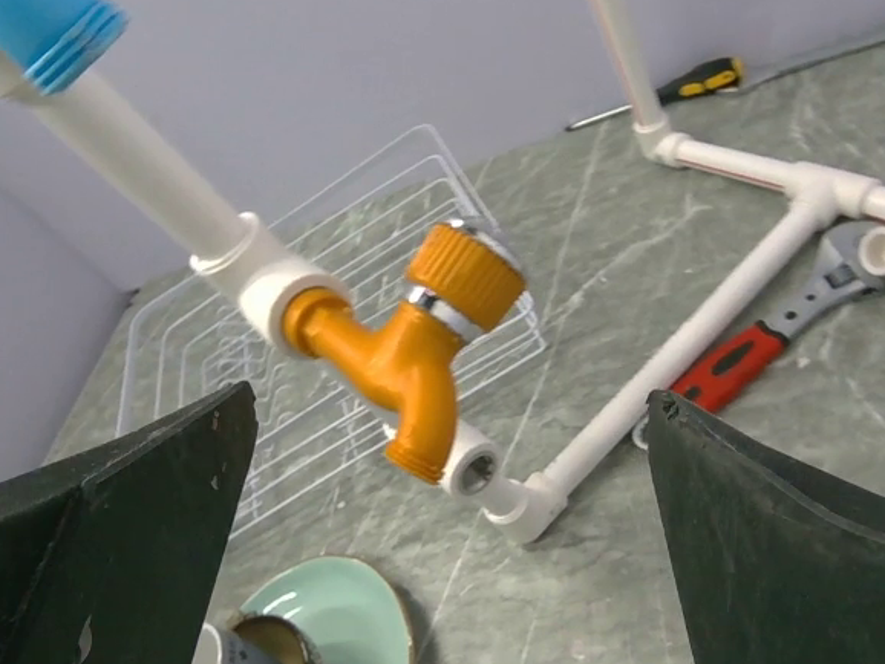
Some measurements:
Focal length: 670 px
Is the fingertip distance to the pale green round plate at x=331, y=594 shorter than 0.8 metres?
yes

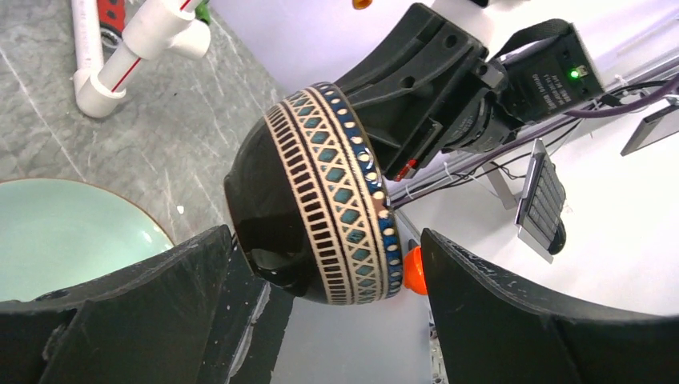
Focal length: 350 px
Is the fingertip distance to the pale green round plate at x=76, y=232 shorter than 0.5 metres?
yes

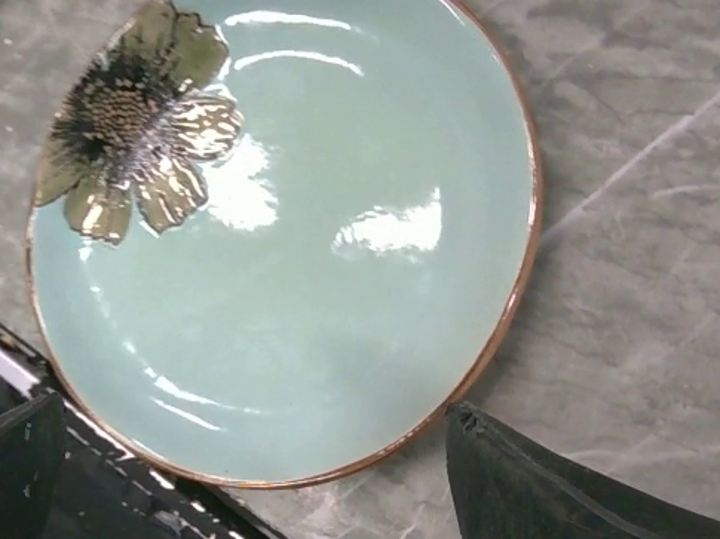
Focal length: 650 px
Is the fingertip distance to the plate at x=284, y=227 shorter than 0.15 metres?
yes

